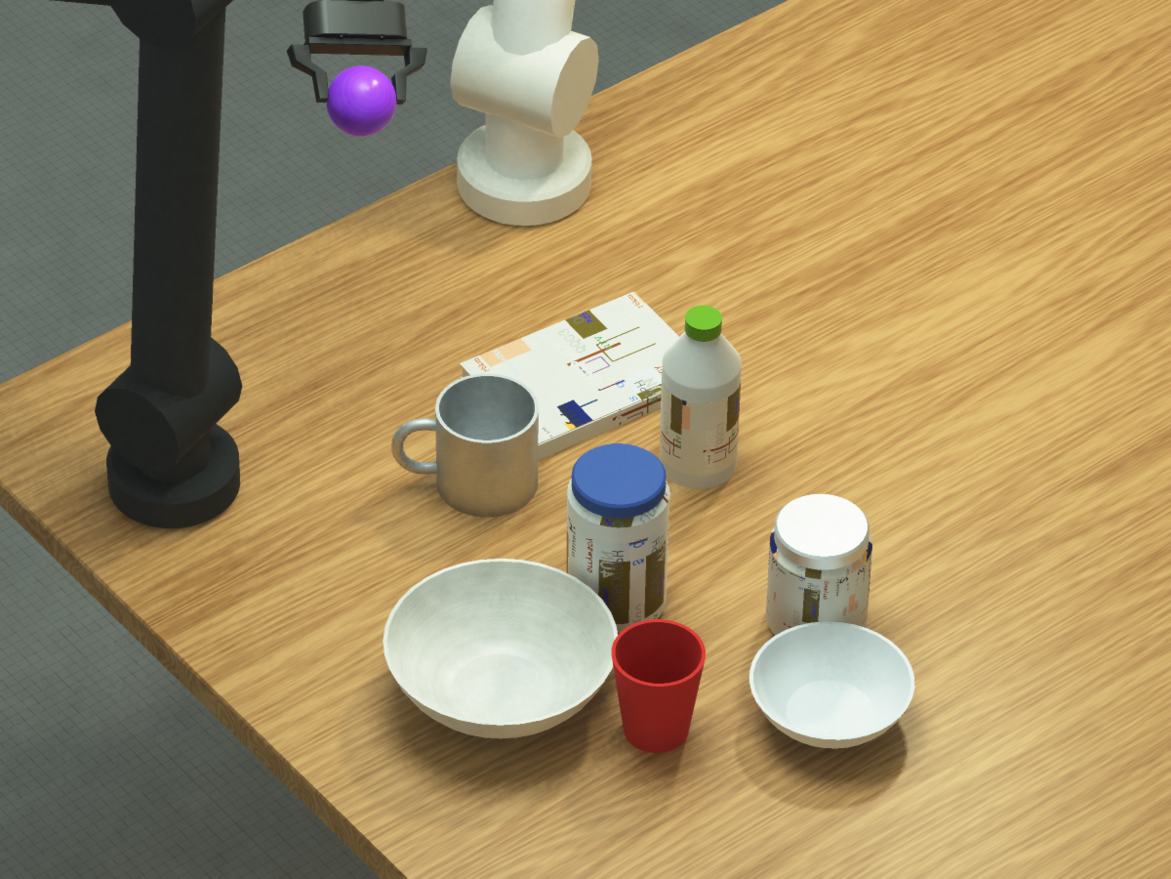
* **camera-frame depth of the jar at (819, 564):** 3.61 meters
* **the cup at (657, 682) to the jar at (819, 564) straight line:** 0.16 meters
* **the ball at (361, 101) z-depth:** 3.69 meters
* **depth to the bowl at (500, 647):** 3.67 meters
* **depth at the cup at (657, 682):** 3.62 meters
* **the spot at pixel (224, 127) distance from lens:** 5.20 meters
